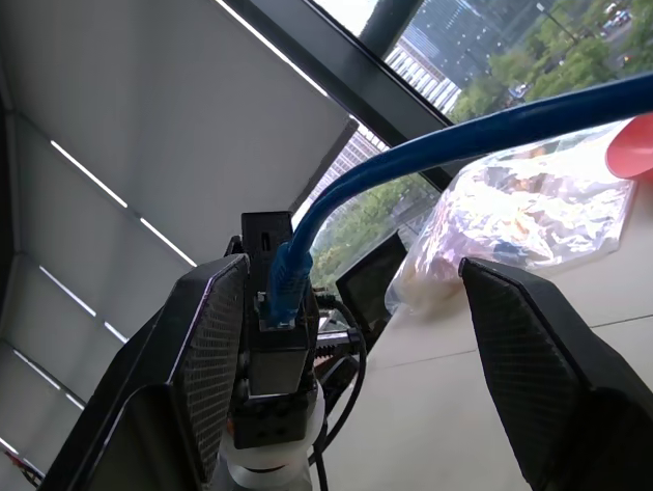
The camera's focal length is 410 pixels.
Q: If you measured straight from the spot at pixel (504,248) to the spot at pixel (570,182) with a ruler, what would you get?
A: 10.6 centimeters
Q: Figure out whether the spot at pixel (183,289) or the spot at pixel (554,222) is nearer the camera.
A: The spot at pixel (183,289)
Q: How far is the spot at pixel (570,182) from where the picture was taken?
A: 47.0 centimeters
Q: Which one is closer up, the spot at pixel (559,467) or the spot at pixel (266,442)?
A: The spot at pixel (559,467)
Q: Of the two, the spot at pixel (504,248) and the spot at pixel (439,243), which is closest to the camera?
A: The spot at pixel (504,248)
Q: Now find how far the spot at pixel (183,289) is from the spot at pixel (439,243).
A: 54.4 centimeters
